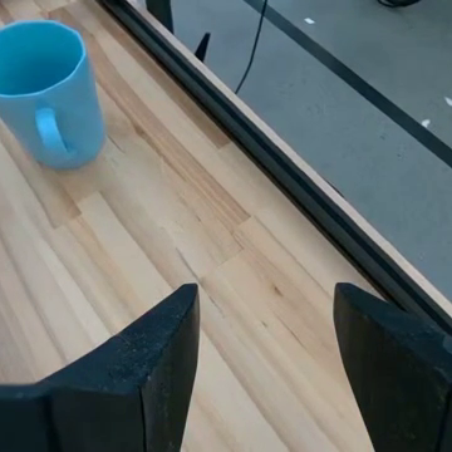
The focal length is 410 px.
How wide do my fingers need to spread to hold the blue mug?

82 millimeters

